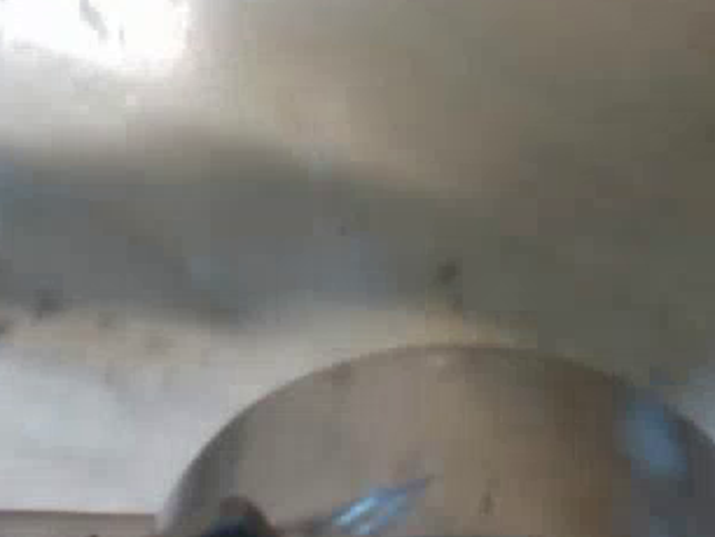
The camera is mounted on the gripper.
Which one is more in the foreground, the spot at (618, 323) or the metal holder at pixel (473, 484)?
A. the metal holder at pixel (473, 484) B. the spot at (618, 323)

A

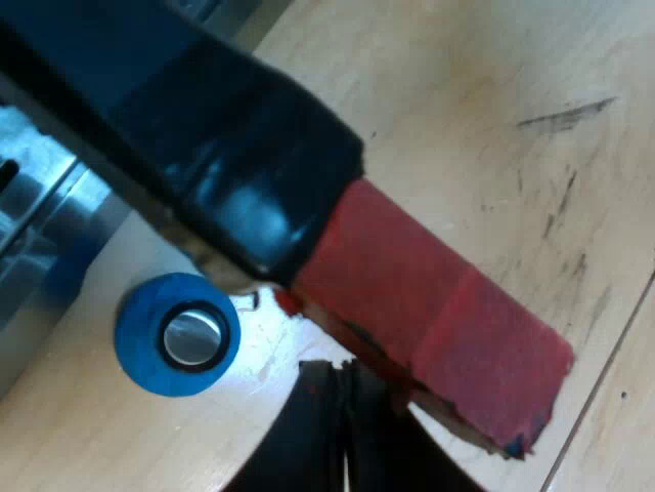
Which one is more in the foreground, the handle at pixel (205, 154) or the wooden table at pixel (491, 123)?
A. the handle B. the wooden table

A

